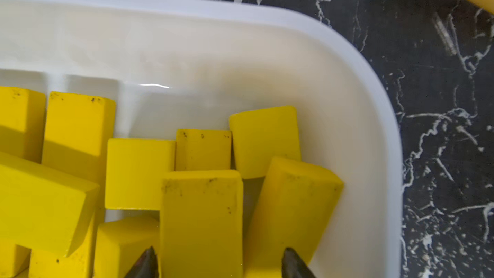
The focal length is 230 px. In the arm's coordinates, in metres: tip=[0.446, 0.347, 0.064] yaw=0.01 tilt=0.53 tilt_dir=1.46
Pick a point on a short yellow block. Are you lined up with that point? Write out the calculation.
Short yellow block: pixel (201, 206)
Spot straight below the gripper: (222, 261)
Error right in the image ≈ -0.009 m
Error up in the image ≈ 0.023 m
Image right, in the arm's axes = (cos(yaw), sin(yaw)) = (cos(0.01), sin(0.01)) = (1.000, 0.010)
Image up, in the arm's axes = (-sin(yaw), cos(yaw)) = (-0.010, 1.000)
Move = error right × image right + error up × image up = -0.009 × (1.000, 0.010) + 0.023 × (-0.010, 1.000) = (-0.009, 0.023) m
New position = tip + move = (0.446, 0.347) + (-0.009, 0.023) = (0.437, 0.370) m
Distance to move = √((-0.009)² + 0.023²) = 0.025 m
Lined up (within 0.02 m)? 0.025 ≥ 0.02, so no
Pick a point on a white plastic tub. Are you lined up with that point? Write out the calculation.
White plastic tub: pixel (190, 61)
Spot straight below the gripper: (222, 261)
Error right in the image ≈ -0.015 m
Error up in the image ≈ 0.080 m
Image right, in the arm's axes = (cos(yaw), sin(yaw)) = (cos(0.01), sin(0.01)) = (1.000, 0.010)
Image up, in the arm's axes = (-sin(yaw), cos(yaw)) = (-0.010, 1.000)
Move = error right × image right + error up × image up = -0.015 × (1.000, 0.010) + 0.080 × (-0.010, 1.000) = (-0.016, 0.080) m
New position = tip + move = (0.446, 0.347) + (-0.016, 0.080) = (0.430, 0.427) m
Distance to move = √((-0.016)² + 0.080²) = 0.082 m
Lined up (within 0.02 m)? 0.082 ≥ 0.02, so no
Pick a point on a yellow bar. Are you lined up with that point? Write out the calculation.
Yellow bar: pixel (79, 115)
Spot straight below the gripper: (222, 261)
Error right in the image ≈ -0.072 m
Error up in the image ≈ 0.057 m
Image right, in the arm's axes = (cos(yaw), sin(yaw)) = (cos(0.01), sin(0.01)) = (1.000, 0.010)
Image up, in the arm's axes = (-sin(yaw), cos(yaw)) = (-0.010, 1.000)
Move = error right × image right + error up × image up = -0.072 × (1.000, 0.010) + 0.057 × (-0.010, 1.000) = (-0.073, 0.056) m
New position = tip + move = (0.446, 0.347) + (-0.073, 0.056) = (0.373, 0.403) m
Distance to move = √((-0.073)² + 0.056²) = 0.092 m
Lined up (within 0.02 m)? 0.092 ≥ 0.02, so no
